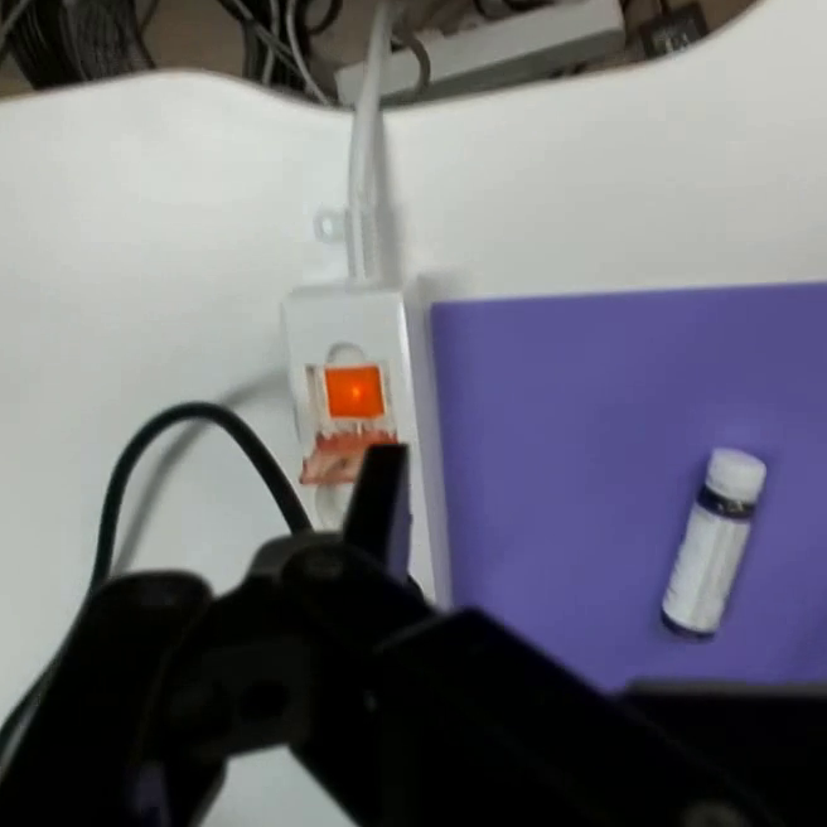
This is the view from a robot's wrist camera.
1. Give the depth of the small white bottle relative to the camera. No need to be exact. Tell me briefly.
Looks like 38 centimetres.
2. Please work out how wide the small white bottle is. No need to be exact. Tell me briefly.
Just about 3 centimetres.
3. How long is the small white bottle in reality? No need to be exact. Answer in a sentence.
It's about 8 centimetres long.
